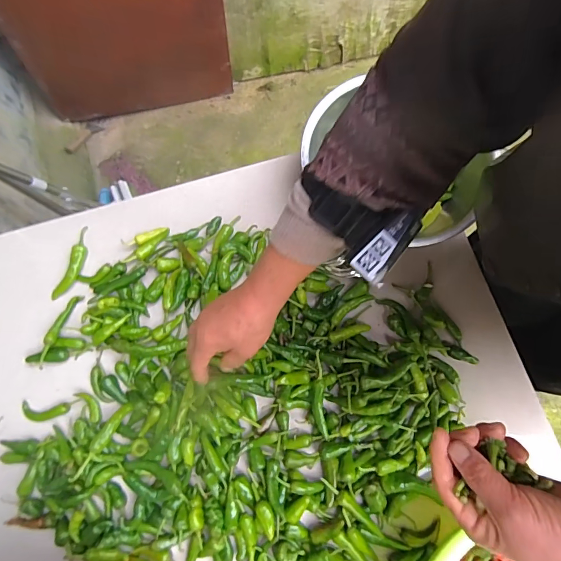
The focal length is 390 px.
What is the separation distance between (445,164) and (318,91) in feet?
4.561

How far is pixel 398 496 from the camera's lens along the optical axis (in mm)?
515

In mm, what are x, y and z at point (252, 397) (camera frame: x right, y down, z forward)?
(-40, 166, 560)

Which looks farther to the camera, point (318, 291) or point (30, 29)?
point (30, 29)

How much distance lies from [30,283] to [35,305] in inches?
1.58

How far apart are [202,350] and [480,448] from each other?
271 mm

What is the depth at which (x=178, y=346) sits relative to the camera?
56.5cm

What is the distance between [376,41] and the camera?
1.467m

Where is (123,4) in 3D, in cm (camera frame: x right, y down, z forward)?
(-46.6, -81.5, 116.5)

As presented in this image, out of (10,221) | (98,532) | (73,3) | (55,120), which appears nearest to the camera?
(98,532)

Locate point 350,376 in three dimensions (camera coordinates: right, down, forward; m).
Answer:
(0.094, 0.130, 0.533)

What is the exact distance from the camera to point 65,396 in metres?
0.571

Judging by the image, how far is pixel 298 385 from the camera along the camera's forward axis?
55.1 centimetres

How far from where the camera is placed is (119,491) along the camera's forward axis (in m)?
0.538

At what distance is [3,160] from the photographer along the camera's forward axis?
3.747 ft

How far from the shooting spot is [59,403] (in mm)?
568

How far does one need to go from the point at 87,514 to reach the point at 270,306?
402 mm

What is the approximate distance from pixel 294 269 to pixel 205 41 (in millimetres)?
1277

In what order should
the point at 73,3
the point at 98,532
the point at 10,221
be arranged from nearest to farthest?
the point at 98,532, the point at 10,221, the point at 73,3

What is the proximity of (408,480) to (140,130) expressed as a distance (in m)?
1.492

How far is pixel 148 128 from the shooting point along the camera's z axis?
5.002 ft

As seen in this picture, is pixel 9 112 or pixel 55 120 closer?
pixel 9 112

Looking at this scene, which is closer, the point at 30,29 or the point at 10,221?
the point at 10,221
